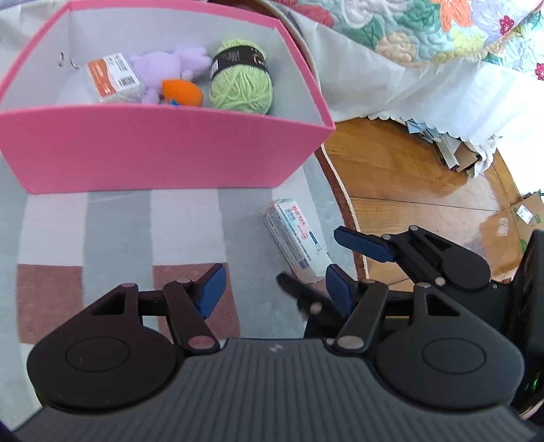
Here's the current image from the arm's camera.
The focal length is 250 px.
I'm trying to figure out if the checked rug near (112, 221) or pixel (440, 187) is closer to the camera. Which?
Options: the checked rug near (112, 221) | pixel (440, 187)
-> the checked rug near (112, 221)
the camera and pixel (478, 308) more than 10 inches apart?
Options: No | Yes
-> No
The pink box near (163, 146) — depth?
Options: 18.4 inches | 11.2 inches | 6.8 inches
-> 6.8 inches
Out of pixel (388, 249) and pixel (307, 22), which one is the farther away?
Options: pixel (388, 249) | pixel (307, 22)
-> pixel (307, 22)
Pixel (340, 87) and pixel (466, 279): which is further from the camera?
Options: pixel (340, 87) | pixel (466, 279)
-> pixel (340, 87)
